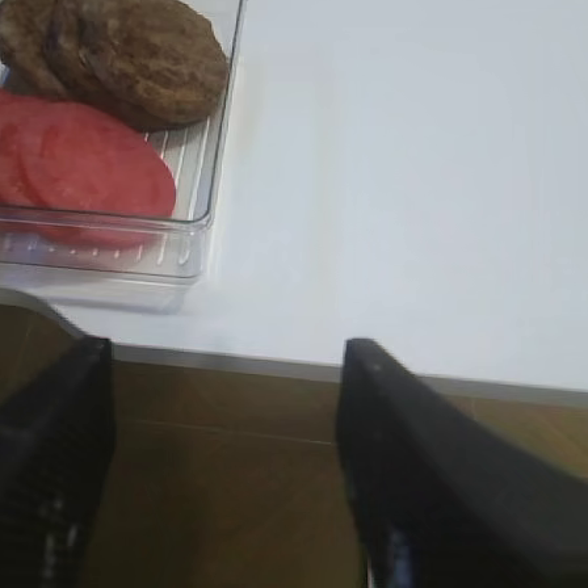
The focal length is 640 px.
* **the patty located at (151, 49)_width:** 8.7 cm
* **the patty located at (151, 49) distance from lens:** 35.8 cm
